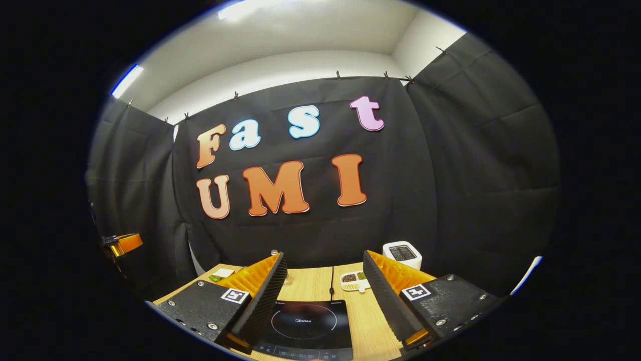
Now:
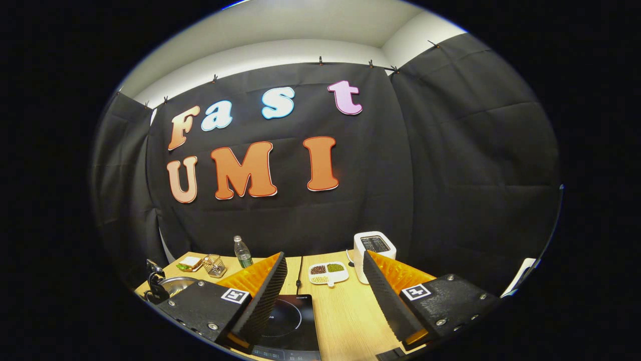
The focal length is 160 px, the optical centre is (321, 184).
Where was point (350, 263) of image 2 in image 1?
hidden
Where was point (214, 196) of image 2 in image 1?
[247, 213]
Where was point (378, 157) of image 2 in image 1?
[402, 170]
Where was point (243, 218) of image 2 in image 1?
[276, 233]
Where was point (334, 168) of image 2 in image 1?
[362, 183]
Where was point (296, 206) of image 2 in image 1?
[327, 220]
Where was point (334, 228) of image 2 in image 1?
[364, 240]
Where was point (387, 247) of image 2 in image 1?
[414, 255]
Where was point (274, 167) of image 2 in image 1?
[305, 185]
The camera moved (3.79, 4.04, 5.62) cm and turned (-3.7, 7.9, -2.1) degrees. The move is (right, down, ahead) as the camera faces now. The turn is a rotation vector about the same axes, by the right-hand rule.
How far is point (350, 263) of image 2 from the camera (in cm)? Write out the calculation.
In image 1: hidden, so can't triangulate
Depth by eye ≈ 60.8 cm
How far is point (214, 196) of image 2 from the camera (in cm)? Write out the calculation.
In image 1: (247, 213)
Lens distortion: too large to triangulate
Depth by eye ≈ 72.9 cm
